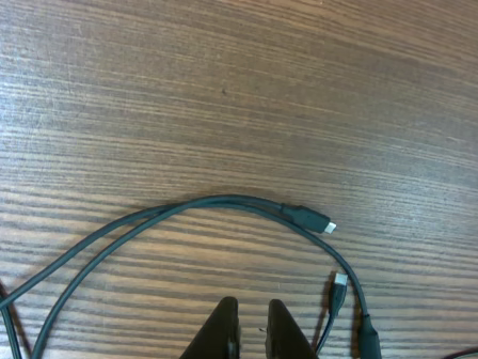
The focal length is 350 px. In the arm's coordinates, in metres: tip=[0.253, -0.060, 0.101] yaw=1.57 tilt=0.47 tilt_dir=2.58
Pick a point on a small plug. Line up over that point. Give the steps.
Small plug: pixel (321, 222)
Where the gripper would land: (204, 237)
Gap right in the image ≈ 0.073 m
Gap up in the image ≈ 0.008 m
Image right, in the arm's axes = (cos(yaw), sin(yaw)) = (cos(1.57), sin(1.57)) = (0.001, 1.000)
Image up, in the arm's axes = (-sin(yaw), cos(yaw)) = (-1.000, 0.001)
Move = gap right × image right + gap up × image up = 0.073 × (0.001, 1.000) + 0.008 × (-1.000, 0.001) = (-0.008, 0.073) m
Target = tip + move = (0.253, -0.060) + (-0.008, 0.073) = (0.245, 0.013) m
Distance to move = √((-0.008)² + 0.073²) = 0.073 m
Lined up already (within 0.02 m)? 0.073 ≥ 0.02, so no
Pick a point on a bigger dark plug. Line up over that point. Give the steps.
Bigger dark plug: pixel (369, 349)
Where the gripper would land: (204, 237)
Gap right in the image ≈ 0.111 m
Gap up in the image ≈ -0.081 m
Image right, in the arm's axes = (cos(yaw), sin(yaw)) = (cos(1.57), sin(1.57)) = (0.001, 1.000)
Image up, in the arm's axes = (-sin(yaw), cos(yaw)) = (-1.000, 0.001)
Move = gap right × image right + gap up × image up = 0.111 × (0.001, 1.000) + (-0.081) × (-1.000, 0.001) = (0.081, 0.111) m
Target = tip + move = (0.253, -0.060) + (0.081, 0.111) = (0.334, 0.051) m
Distance to move = √(0.081² + 0.111²) = 0.137 m
Lined up already (within 0.02 m)? 0.137 ≥ 0.02, so no
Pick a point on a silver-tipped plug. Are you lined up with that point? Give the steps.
Silver-tipped plug: pixel (338, 282)
Where the gripper would land: (204, 237)
Gap right in the image ≈ 0.089 m
Gap up in the image ≈ -0.034 m
Image right, in the arm's axes = (cos(yaw), sin(yaw)) = (cos(1.57), sin(1.57)) = (0.001, 1.000)
Image up, in the arm's axes = (-sin(yaw), cos(yaw)) = (-1.000, 0.001)
Move = gap right × image right + gap up × image up = 0.089 × (0.001, 1.000) + (-0.034) × (-1.000, 0.001) = (0.034, 0.089) m
Target = tip + move = (0.253, -0.060) + (0.034, 0.089) = (0.287, 0.029) m
Distance to move = √(0.034² + 0.089²) = 0.095 m
Lined up (within 0.02 m)? 0.095 ≥ 0.02, so no
